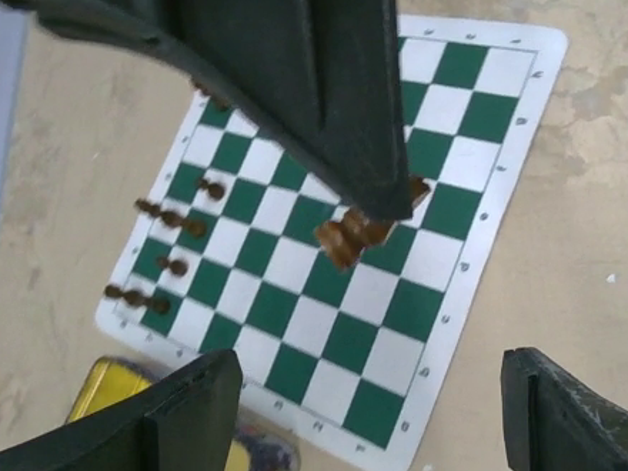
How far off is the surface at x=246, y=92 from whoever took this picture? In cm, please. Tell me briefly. The depth of the surface at x=246, y=92 is 17.2 centimeters.
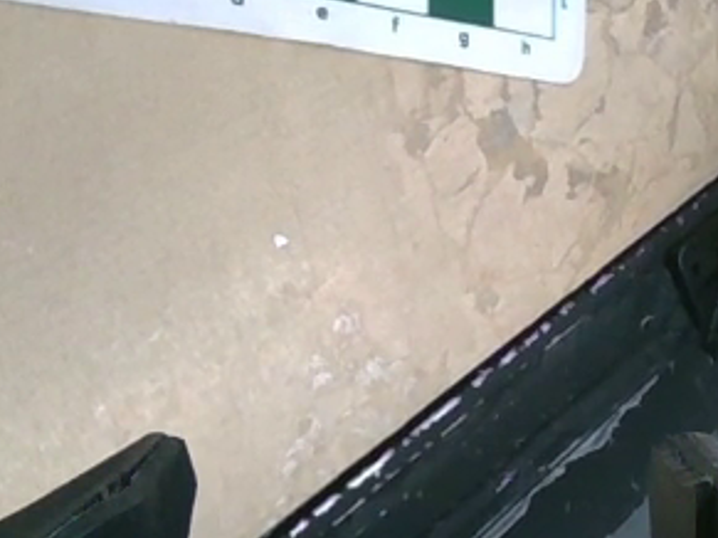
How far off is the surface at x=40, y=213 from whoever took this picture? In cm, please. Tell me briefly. The depth of the surface at x=40, y=213 is 38.0 centimeters.
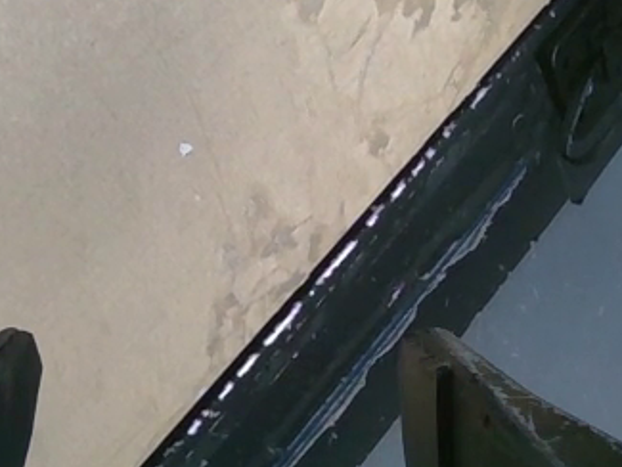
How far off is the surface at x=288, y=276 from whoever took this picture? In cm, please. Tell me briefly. The depth of the surface at x=288, y=276 is 37.6 centimeters.
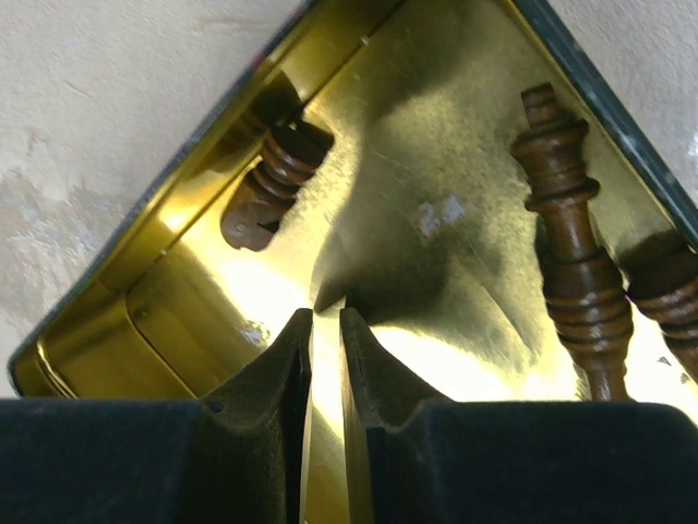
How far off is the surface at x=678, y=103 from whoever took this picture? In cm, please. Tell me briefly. The depth of the surface at x=678, y=103 is 10.8 centimeters.
